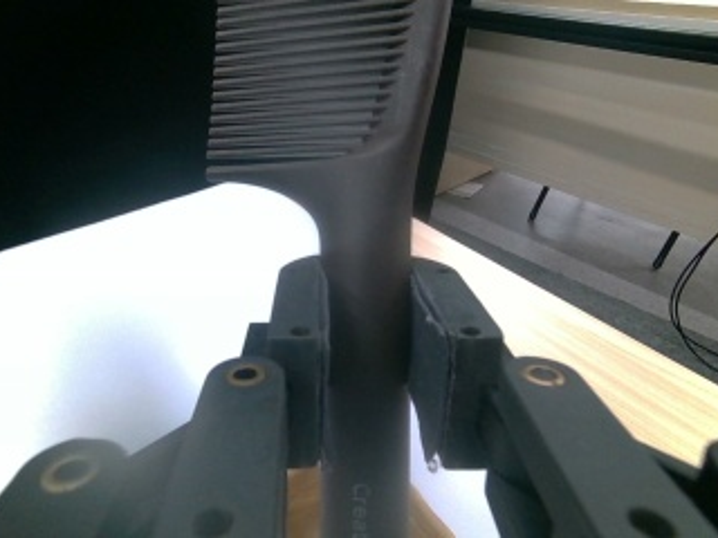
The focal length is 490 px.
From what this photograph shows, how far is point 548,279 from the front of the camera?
1577 mm

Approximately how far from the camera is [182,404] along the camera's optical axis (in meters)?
0.273

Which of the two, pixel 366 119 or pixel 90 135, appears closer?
pixel 366 119

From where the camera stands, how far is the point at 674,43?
0.835 metres

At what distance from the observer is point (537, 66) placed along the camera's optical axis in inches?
55.56

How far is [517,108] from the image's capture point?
1.521 metres

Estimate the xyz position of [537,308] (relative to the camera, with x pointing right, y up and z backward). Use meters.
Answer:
(0.136, -0.030, -0.385)

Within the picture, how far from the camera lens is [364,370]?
93 mm

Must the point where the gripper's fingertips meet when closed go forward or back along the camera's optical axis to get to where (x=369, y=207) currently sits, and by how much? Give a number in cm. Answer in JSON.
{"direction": "back", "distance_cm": 2.5}

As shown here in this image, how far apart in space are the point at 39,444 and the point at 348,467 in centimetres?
23.5

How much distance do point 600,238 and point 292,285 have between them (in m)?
1.878

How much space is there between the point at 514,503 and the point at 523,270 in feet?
5.352

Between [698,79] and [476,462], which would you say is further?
[698,79]

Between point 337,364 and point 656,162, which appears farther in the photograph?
point 656,162

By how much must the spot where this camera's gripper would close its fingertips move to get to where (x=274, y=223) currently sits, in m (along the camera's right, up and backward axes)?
(-0.077, 0.049, -0.330)

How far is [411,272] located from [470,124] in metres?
1.697

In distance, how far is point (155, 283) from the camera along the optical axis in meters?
0.368

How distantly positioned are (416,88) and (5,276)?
41.6cm

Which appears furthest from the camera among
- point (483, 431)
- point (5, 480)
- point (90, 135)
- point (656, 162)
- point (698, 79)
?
point (656, 162)

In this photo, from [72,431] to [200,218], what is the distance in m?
0.241

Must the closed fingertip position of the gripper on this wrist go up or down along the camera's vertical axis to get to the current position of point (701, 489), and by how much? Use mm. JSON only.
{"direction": "down", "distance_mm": 20}

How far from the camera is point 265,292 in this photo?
359 millimetres

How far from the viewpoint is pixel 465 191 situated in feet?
6.825

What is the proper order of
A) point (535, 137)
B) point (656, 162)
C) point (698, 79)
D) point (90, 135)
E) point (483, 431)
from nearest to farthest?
point (483, 431) → point (90, 135) → point (698, 79) → point (656, 162) → point (535, 137)

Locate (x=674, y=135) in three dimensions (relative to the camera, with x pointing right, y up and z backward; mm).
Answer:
(742, 316, -1208)

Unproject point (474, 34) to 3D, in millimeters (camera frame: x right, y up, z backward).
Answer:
(353, 724, -1529)

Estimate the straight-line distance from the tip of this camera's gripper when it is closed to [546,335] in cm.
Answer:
28.5
